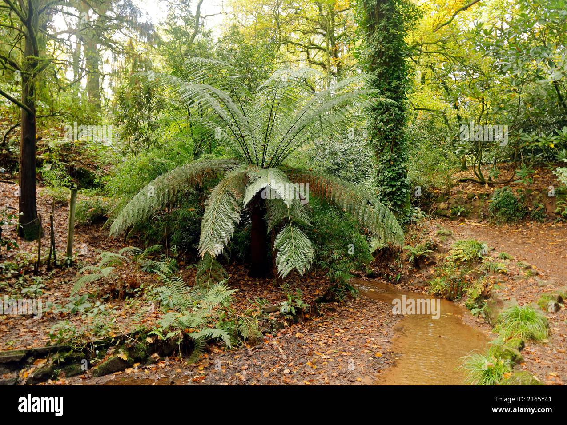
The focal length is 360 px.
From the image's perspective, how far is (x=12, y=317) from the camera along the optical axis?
11.8ft

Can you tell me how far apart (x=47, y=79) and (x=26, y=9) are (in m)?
0.92

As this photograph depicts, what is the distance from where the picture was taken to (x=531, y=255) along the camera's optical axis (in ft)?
19.8

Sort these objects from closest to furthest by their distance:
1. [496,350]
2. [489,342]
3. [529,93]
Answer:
[496,350] < [489,342] < [529,93]

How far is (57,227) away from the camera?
5863mm

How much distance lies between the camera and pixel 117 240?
230 inches

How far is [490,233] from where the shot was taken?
7.31m

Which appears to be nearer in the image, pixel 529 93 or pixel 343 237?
pixel 343 237

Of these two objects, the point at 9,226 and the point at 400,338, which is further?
the point at 9,226

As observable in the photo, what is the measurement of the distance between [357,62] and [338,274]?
18.8 feet

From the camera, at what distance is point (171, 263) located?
198 inches

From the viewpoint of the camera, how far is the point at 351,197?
4.63 metres

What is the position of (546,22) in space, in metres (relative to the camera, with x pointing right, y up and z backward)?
(4.34, 3.14, -5.94)

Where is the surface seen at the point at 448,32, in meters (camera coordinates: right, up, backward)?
(4.54, 4.95, -9.88)

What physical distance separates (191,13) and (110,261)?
5670mm

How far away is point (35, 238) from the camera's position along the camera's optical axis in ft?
17.3

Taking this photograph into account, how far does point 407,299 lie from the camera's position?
596 cm

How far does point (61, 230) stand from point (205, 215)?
3.18m

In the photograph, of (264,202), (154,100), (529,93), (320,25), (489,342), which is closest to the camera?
(489,342)

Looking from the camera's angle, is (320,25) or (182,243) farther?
(320,25)

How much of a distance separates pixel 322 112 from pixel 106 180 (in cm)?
446

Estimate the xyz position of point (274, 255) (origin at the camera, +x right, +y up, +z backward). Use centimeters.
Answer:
(-13, -61, -511)

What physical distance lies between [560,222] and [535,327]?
14.5 ft
